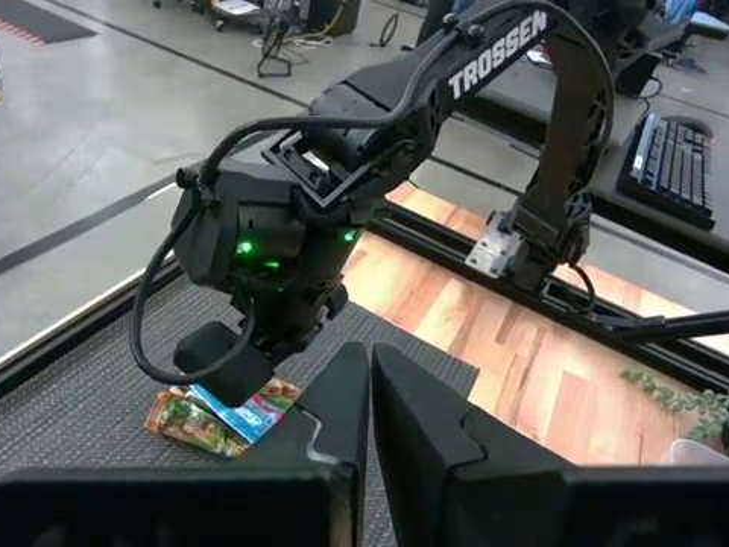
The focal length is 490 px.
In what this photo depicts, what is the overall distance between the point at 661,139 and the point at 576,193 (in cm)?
63.8

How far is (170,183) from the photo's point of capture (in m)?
2.224

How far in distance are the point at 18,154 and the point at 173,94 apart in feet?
3.474

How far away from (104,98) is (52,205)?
109.9cm

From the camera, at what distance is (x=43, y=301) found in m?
1.546

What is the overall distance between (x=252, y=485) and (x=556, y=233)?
2.080ft

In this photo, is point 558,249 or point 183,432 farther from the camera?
point 558,249

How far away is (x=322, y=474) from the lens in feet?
0.113

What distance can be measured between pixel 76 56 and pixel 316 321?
3537mm

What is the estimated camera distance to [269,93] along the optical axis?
323.7 cm

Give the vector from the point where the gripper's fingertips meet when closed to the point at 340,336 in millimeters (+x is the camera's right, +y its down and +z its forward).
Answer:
(-30, 53, 462)

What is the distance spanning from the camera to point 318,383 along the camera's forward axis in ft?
0.272

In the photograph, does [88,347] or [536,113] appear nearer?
[88,347]

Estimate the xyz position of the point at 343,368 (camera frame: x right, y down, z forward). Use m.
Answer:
(-0.004, 0.017, 0.090)

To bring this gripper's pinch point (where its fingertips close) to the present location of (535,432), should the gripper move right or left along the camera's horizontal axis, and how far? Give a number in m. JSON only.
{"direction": "right", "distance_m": 0.178}

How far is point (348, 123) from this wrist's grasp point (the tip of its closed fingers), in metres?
0.216

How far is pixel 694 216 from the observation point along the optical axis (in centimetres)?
85.4

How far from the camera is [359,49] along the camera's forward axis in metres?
4.253

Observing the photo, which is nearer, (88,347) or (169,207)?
(88,347)

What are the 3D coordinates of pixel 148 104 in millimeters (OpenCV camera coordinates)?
(-1271, -992, 2784)

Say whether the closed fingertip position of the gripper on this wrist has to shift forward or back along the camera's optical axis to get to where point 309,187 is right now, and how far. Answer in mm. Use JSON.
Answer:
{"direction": "forward", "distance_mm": 198}

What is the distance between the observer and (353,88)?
325mm

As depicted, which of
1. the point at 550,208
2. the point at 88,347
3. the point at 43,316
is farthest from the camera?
the point at 43,316

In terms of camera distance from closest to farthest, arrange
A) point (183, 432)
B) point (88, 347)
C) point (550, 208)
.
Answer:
point (183, 432)
point (88, 347)
point (550, 208)

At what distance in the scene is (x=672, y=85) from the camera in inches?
170.80

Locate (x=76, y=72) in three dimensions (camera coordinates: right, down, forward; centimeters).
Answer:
(-177.9, -124.4, 288.9)

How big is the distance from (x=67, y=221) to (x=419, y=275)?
1748 mm
